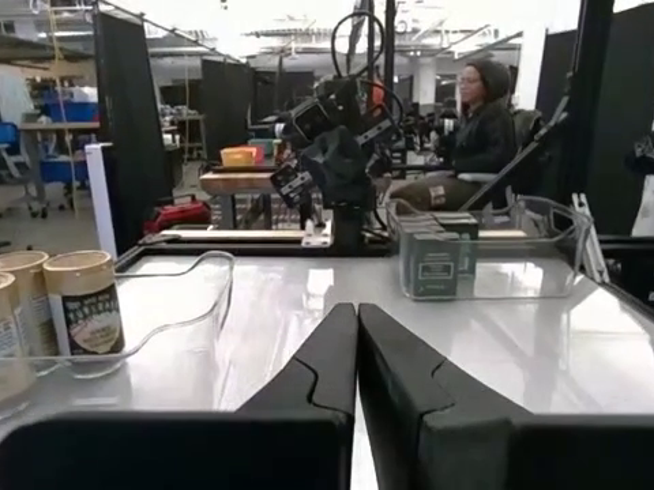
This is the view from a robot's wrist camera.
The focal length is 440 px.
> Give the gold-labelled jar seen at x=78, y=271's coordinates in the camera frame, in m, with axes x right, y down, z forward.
-0.216, 0.020, 0.394
